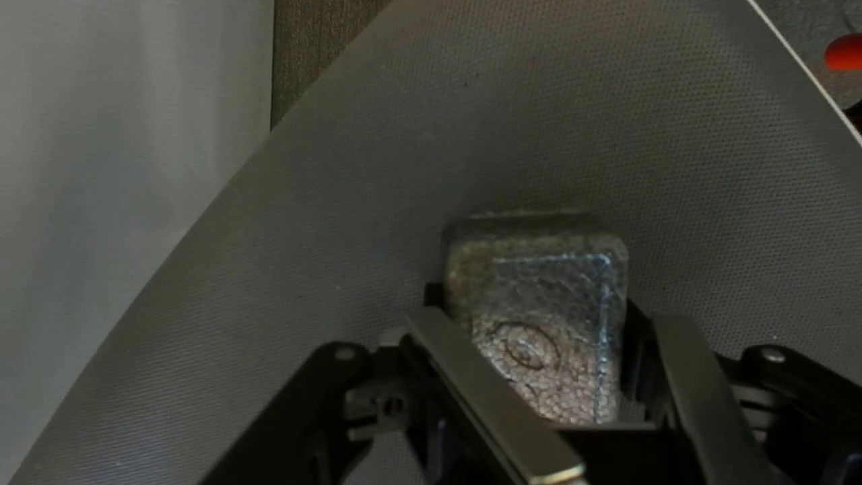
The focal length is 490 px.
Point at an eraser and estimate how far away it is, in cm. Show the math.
Position in the image: (539, 275)
Endpoints: (449, 314), (624, 318)
Size in the image = sqrt((624 - 449)**2 + (318 - 314)**2) = 175 px
Real size ~ 4.9 cm
Distance from the camera = focal length * real size / size in the image = 490 * 4.9 / 175 = 13.7 cm
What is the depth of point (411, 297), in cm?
19.4
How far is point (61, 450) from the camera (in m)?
0.208
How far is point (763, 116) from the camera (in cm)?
15.9
